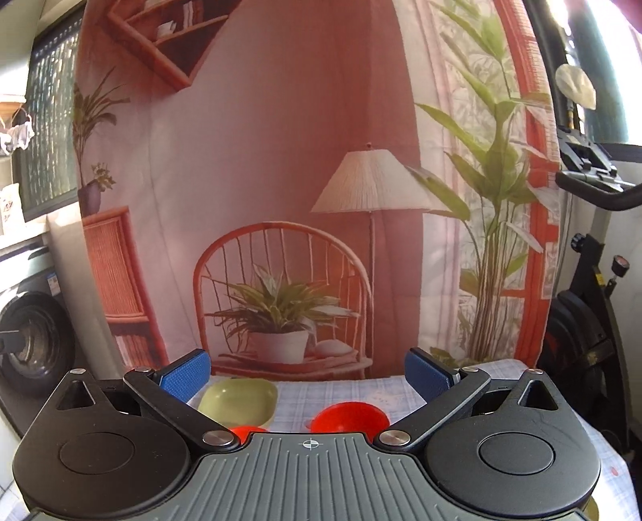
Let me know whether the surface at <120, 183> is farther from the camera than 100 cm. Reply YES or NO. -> NO.
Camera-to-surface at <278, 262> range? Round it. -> 62 cm.
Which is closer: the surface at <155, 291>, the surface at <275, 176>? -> The surface at <275, 176>.
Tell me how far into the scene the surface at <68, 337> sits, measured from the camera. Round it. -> 108 cm.
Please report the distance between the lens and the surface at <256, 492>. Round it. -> 4 cm.
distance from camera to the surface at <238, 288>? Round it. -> 65 cm.
